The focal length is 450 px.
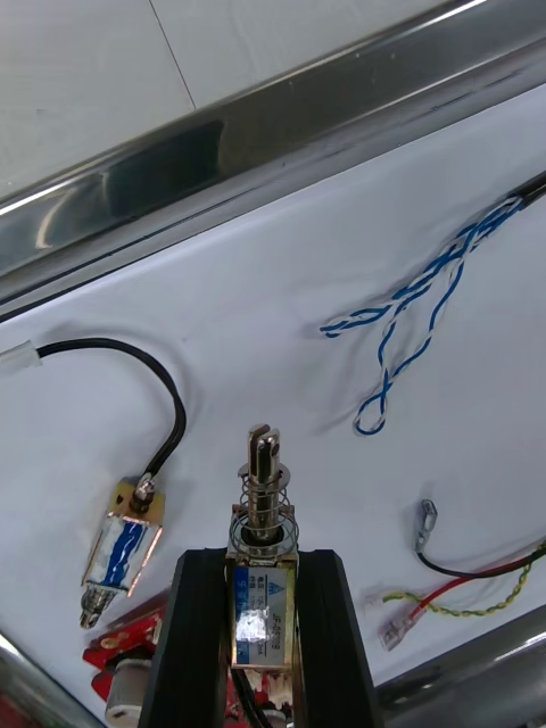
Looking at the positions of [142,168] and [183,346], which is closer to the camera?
[142,168]

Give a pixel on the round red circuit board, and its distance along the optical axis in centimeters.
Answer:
(126, 660), 15.3 centimeters

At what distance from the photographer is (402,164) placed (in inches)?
4.54

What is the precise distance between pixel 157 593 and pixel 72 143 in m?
0.142

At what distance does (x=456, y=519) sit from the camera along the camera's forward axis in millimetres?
170

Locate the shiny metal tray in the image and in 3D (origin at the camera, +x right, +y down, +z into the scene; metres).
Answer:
(239, 142), at (-0.004, -0.038, 0.080)

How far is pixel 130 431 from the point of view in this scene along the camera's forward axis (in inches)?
5.09

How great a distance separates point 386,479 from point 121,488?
0.289 ft

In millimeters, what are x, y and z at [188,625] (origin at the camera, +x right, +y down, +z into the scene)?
(-13, 48, 79)

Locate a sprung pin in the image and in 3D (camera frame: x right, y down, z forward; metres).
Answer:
[262,484], at (0.000, 0.025, 0.084)

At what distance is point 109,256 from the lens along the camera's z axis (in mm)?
110

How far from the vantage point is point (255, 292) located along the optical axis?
12.1 centimetres

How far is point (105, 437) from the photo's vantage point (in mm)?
128

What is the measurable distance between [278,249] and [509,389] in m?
0.095

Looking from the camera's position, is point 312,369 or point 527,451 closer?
point 312,369

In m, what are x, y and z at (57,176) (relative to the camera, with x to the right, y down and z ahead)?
(-0.036, -0.031, 0.077)

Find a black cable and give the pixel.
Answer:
[179, 406]

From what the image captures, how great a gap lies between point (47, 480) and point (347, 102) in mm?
124

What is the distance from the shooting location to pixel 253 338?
4.95 inches

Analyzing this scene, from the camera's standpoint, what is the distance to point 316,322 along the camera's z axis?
0.419 feet

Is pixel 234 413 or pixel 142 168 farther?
pixel 234 413
